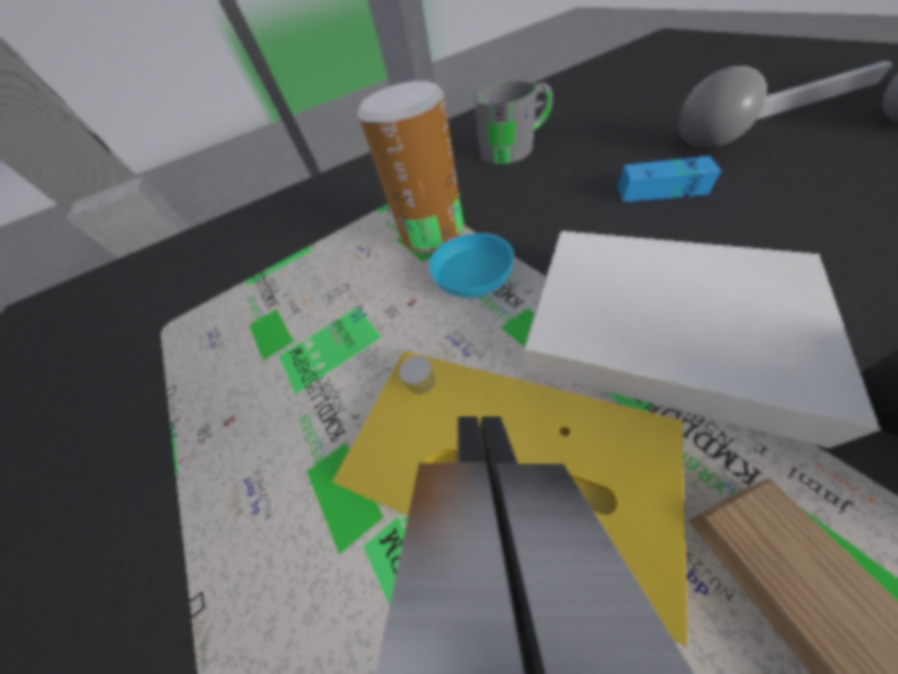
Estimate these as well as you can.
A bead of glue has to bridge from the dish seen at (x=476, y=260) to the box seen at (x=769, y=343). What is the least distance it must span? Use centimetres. 3.1 cm
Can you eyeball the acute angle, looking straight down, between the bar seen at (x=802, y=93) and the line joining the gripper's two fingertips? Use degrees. 14 degrees
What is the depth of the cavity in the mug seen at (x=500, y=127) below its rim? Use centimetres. 5.7 cm
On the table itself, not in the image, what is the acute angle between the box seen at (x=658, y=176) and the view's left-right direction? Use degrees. 7 degrees
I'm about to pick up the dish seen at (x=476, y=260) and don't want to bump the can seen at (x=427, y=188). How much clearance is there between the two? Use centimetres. 0.9 cm
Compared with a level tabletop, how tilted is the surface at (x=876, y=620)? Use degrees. 0 degrees
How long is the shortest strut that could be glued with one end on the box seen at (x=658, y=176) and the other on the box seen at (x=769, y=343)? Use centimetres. 9.6 cm
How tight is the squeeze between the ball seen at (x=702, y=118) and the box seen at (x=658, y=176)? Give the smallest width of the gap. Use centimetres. 4.1 cm
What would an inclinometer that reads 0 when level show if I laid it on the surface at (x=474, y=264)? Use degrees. 0 degrees
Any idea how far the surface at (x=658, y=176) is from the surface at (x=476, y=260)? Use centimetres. 18.5 cm
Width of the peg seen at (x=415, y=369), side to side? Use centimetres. 2.0 cm
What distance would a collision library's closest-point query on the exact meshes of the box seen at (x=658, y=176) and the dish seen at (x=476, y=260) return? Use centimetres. 13.6 cm
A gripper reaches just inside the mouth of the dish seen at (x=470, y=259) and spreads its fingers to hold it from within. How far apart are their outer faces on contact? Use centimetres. 7.0 cm
